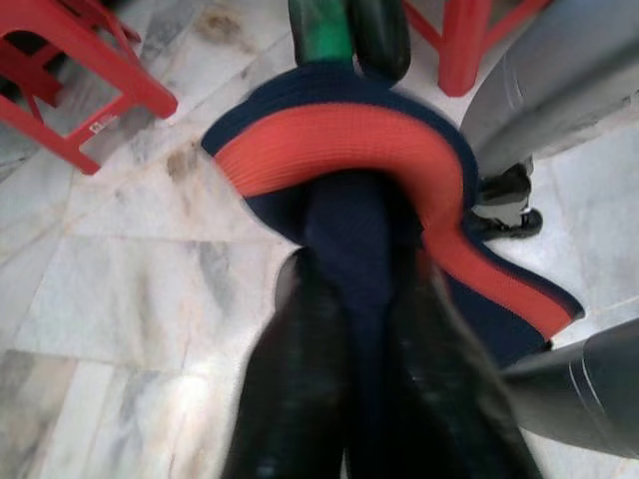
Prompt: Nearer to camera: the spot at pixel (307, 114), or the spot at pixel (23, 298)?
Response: The spot at pixel (307, 114), I think.

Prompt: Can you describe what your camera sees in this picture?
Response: A dark navy piece of knitted fabric with a wide red-orange stripe, looking like a collar, is held up above a pale marble floor, with red plastic stools and grey metal parts around it.

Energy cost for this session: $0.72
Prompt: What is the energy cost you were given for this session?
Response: The energy cost for this session is $0.72.

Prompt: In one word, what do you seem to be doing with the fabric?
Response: Holding

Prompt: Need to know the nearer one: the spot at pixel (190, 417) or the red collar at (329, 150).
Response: The red collar at (329, 150) is nearer the lens.

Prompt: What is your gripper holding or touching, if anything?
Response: It is holding a navy knitted fabric piece with a red-orange stripe.

